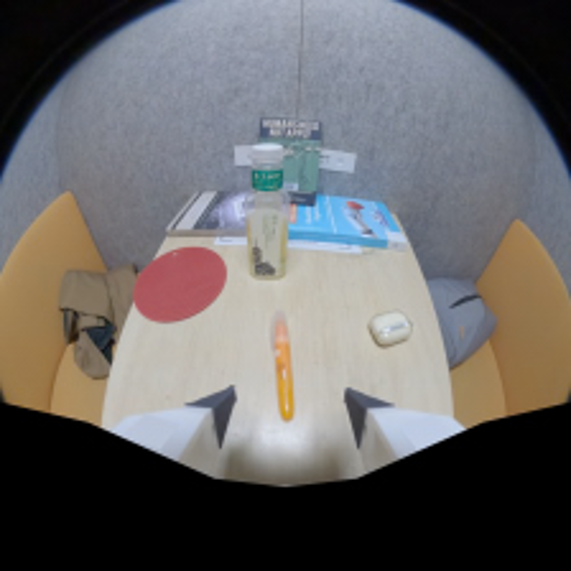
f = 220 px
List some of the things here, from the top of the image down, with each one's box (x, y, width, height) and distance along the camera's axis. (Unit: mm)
1. clear plastic bottle: [245, 143, 46, 137], 272 mm
2. white paper: [235, 145, 122, 28], 470 mm
3. blue book: [288, 194, 120, 56], 455 mm
4. red round mat: [133, 247, 94, 77], 341 mm
5. gray bag: [428, 278, 69, 89], 453 mm
6. orange pen: [273, 311, 20, 110], 260 mm
7. white earbud case: [370, 311, 43, 36], 271 mm

